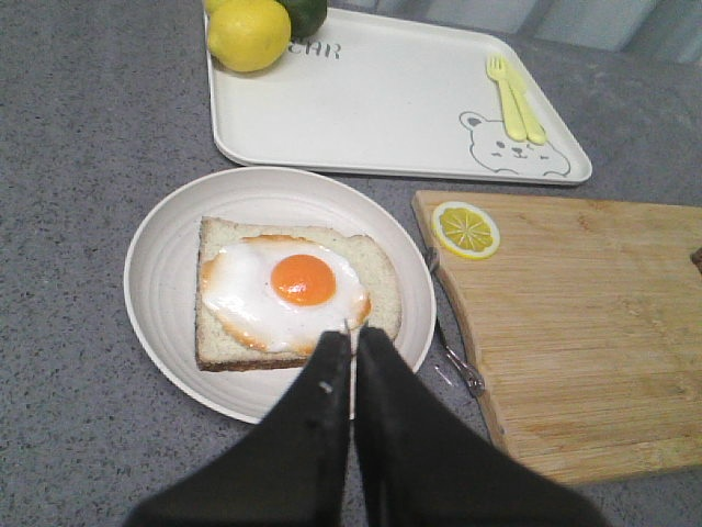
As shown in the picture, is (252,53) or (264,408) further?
(252,53)

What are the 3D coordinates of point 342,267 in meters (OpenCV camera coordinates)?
(-0.006, 0.019, 0.363)

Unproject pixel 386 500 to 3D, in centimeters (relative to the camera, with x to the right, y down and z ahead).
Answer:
(0.5, 3.7, 7.6)

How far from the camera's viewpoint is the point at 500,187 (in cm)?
51.1

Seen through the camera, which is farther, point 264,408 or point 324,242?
point 324,242

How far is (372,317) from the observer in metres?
0.352

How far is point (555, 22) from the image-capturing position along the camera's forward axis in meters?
0.777

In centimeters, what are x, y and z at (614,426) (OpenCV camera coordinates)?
(17.1, 12.2, 35.3)

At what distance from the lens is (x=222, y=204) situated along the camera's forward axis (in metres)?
0.387

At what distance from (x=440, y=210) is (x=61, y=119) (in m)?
0.302

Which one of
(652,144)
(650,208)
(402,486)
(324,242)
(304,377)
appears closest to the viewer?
(402,486)

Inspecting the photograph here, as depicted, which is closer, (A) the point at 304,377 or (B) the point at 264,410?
(A) the point at 304,377

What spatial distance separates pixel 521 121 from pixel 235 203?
34.3 cm

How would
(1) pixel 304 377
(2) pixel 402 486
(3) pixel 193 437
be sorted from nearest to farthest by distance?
(2) pixel 402 486, (1) pixel 304 377, (3) pixel 193 437

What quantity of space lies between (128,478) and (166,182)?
20.9 centimetres

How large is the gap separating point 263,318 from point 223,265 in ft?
0.144

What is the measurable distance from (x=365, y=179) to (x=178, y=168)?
0.507 feet

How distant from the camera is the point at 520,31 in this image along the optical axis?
0.774 meters

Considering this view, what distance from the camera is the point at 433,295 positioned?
1.193 feet

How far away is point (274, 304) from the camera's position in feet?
1.080

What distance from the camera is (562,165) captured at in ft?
1.831

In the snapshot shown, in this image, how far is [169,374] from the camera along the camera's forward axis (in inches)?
11.01

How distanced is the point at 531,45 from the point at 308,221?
0.498m
